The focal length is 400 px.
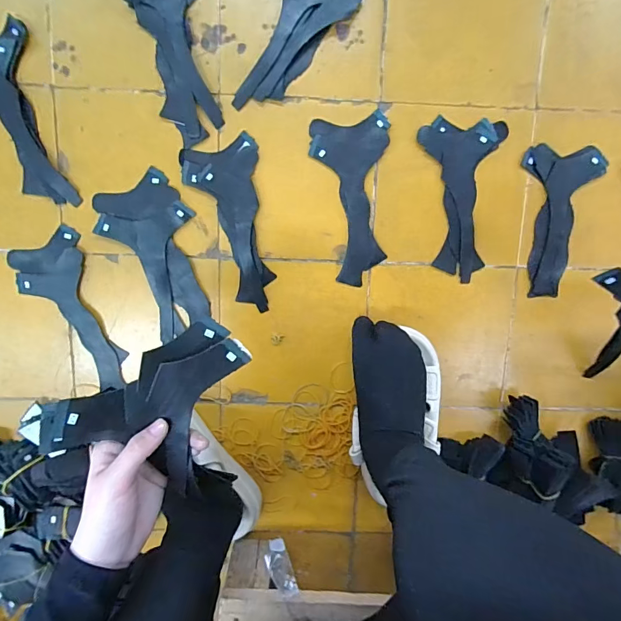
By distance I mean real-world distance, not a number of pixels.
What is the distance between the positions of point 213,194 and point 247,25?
0.659ft

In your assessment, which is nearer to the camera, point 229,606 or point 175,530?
point 175,530

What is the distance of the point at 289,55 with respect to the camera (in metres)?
0.474

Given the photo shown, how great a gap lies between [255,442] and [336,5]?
56.5cm

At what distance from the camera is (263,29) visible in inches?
18.63

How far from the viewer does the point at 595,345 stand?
54.8cm

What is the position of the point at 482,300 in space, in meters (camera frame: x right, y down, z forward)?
(0.234, -0.014, 0.540)

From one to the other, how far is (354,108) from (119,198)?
316mm

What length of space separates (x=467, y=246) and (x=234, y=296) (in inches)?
12.39

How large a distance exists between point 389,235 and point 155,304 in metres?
0.321

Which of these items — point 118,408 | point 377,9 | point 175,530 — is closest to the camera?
point 118,408

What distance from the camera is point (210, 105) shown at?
48.1 centimetres

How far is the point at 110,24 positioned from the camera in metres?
0.462

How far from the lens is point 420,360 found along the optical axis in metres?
0.496

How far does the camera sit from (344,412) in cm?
55.5

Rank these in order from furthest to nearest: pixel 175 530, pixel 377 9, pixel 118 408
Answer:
pixel 377 9 → pixel 175 530 → pixel 118 408

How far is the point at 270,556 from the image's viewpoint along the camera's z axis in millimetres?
513

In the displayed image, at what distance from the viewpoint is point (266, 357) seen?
1.789 feet

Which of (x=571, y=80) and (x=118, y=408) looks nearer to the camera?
(x=118, y=408)

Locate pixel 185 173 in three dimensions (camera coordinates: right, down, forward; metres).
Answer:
(-0.155, -0.171, 0.494)

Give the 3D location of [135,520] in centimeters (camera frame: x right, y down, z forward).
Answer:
(-14.3, 17.2, 32.5)

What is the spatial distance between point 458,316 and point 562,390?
0.191 m
